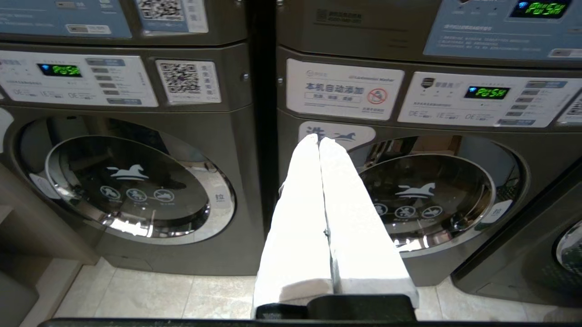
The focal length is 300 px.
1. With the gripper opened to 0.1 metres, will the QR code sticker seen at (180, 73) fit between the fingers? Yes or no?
Yes
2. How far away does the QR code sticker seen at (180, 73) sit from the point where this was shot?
Approx. 0.517 metres
